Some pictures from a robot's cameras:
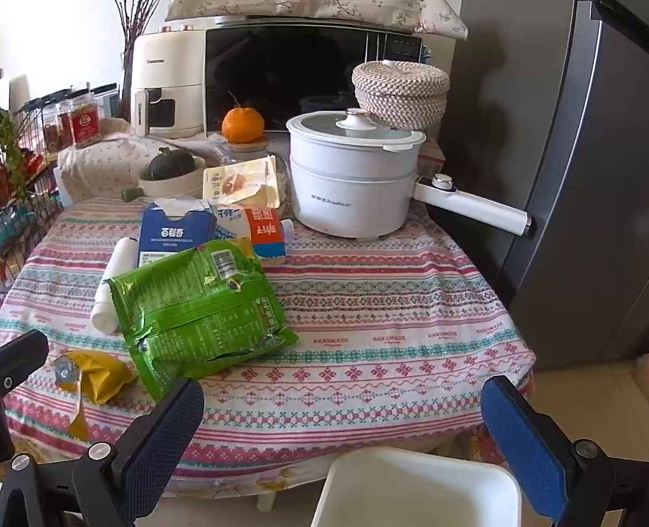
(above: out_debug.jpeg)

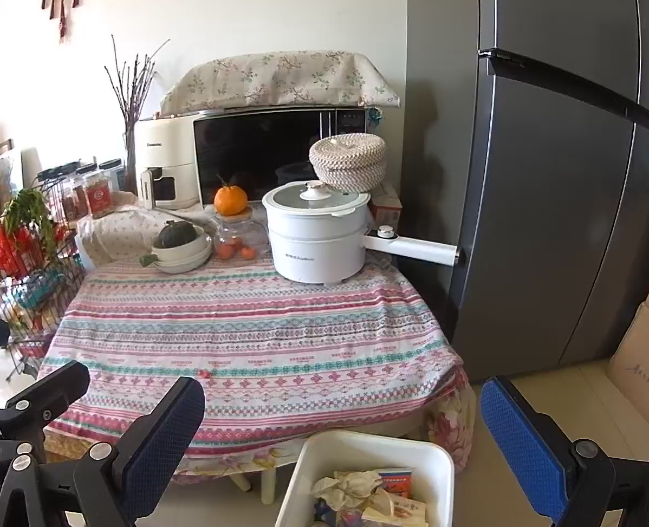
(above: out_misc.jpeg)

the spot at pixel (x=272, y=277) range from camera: 0.76 meters
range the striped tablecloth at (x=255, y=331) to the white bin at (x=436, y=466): 0.39 meters
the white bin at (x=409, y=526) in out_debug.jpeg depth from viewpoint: 0.34 meters
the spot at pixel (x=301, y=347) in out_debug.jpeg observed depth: 0.37 meters
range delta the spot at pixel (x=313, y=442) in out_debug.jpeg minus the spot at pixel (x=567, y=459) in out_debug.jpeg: 0.22 meters
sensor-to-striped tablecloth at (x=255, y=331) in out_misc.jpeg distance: 0.60 meters
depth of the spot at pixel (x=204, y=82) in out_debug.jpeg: 0.60 meters
